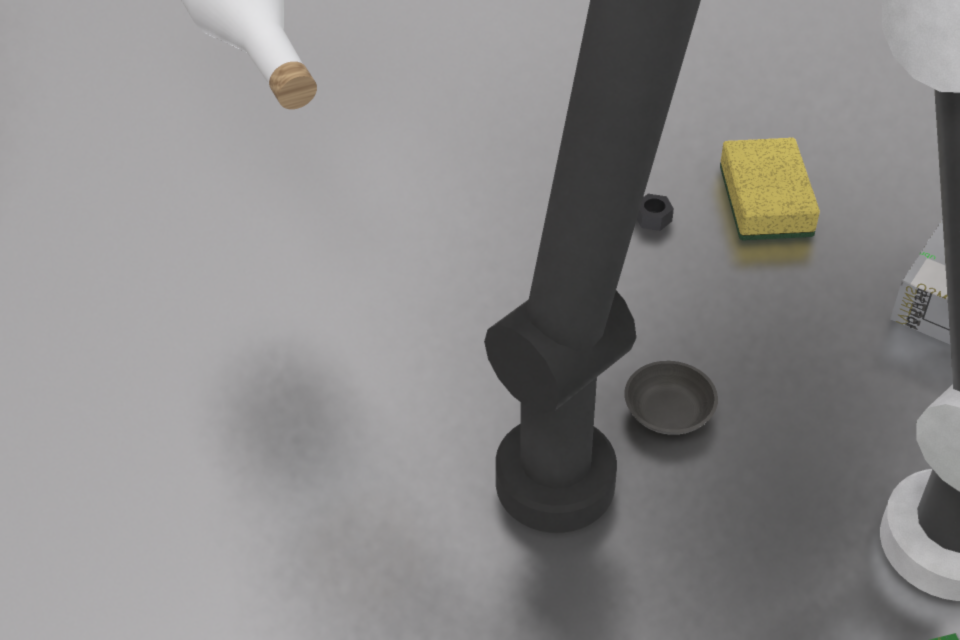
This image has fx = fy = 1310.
The camera sees point column 891, row 546 at a depth of 99 cm.
In this image, the depth of the sponge at column 768, row 189 is roughly 125 cm.
In this image, the depth of the nut at column 655, row 218 is roughly 125 cm.
